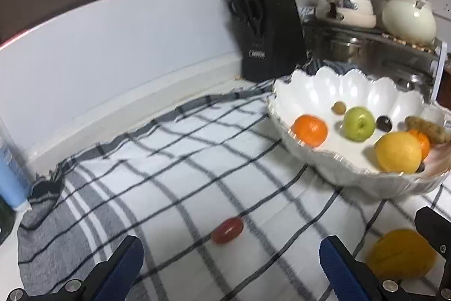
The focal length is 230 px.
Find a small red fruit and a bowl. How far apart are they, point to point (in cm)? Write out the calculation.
Small red fruit: pixel (227, 229), depth ≈ 20.9 cm
Bowl: pixel (309, 83), depth ≈ 35.3 cm
Difference in the image plane ≈ 24.3 cm
Depth difference = 35.3 − 20.9 = 14.4 cm
Total distance = √(difference in the image plane² + depth difference²) = √(24.3² + 14.4²) = 28.2 cm
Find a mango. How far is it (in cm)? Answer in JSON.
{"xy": [400, 253], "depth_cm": 14.8}
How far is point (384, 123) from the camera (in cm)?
30.1
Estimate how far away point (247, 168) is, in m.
0.289
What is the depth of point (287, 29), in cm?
41.8
